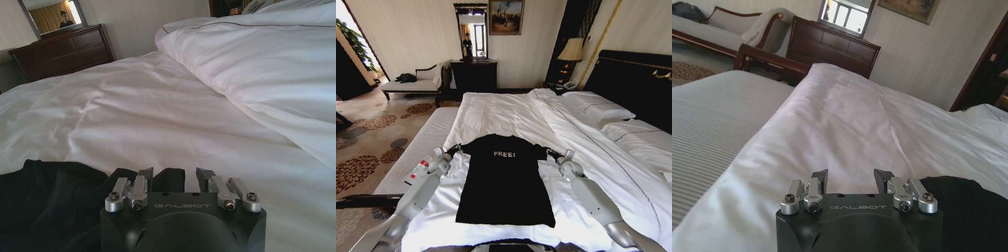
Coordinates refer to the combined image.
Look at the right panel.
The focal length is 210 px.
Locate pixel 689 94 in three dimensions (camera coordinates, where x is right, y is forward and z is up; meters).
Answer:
(-0.576, 0.782, 0.131)

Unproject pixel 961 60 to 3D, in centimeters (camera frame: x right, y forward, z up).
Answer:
(185.7, 316.6, 105.4)

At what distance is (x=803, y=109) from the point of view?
21.61 inches

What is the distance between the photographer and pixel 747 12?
2.934 meters

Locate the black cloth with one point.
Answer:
(966, 210)

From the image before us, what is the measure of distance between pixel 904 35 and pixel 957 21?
0.765 metres

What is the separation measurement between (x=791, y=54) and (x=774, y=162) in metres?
2.650

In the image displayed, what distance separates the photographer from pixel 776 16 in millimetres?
2302

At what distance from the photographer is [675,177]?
1.429ft

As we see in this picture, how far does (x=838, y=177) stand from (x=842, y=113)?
32.3cm

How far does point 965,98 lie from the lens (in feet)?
10.622

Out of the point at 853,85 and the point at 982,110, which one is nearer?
the point at 853,85

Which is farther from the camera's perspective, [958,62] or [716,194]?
[958,62]

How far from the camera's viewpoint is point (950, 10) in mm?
2903

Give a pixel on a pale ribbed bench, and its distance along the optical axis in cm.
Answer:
[709, 136], 59.7 cm

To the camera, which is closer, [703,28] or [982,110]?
[982,110]

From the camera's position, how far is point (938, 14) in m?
2.929

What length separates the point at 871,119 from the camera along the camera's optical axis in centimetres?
63.5

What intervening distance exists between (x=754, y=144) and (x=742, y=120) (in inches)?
16.83
